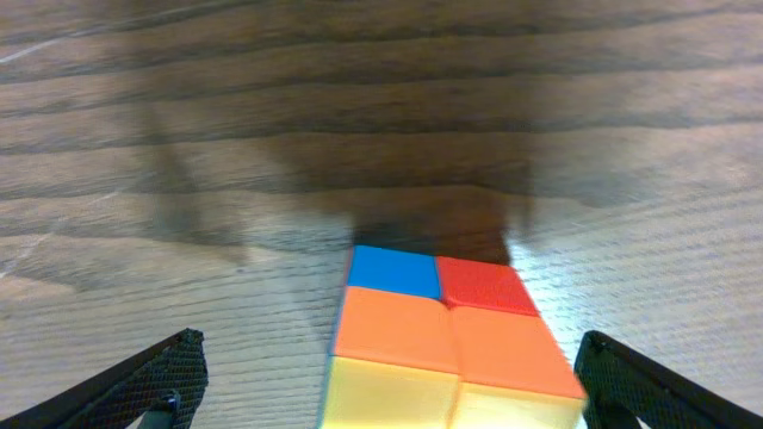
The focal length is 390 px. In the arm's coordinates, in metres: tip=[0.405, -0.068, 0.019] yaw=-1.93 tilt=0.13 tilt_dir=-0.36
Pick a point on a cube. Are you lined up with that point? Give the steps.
Cube: at (383, 395)
Where the gripper would land: (380, 352)
Error right in the picture ≈ 0.000 m
Error up in the picture ≈ 0.008 m (as if seen from straight overhead; perspective puts the point's pixel below the landing spot)
Picture right, in the arm's axes = (cos(yaw), sin(yaw)) = (cos(-1.93), sin(-1.93)) = (-0.352, -0.936)
Picture up, in the arm's axes = (-sin(yaw), cos(yaw)) = (0.936, -0.352)
Move = error right × picture right + error up × picture up = 0.000 × (-0.352, -0.936) + 0.008 × (0.936, -0.352) = (0.007, -0.003) m
Target = tip + move = (0.405, -0.068) + (0.007, -0.003) = (0.412, -0.071) m
Length of the move = √(0.007² + (-0.003)²) = 0.008 m
Lined up (within 0.02 m)? 0.008 < 0.02, so yes
